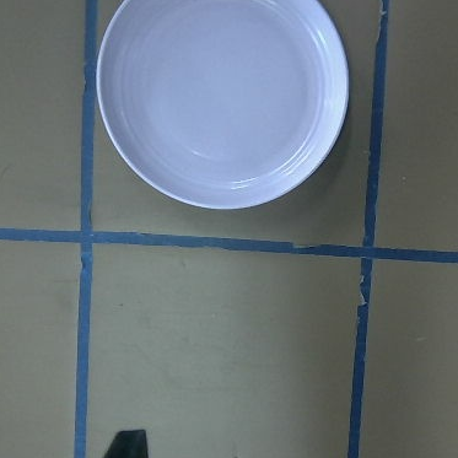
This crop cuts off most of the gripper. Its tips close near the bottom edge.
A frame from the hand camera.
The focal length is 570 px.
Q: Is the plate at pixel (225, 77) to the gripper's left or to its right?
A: left
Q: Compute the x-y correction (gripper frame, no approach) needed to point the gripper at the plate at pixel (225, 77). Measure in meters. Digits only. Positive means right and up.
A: [-0.056, 0.154]
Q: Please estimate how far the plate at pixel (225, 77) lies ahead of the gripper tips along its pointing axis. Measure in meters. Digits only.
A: 0.339
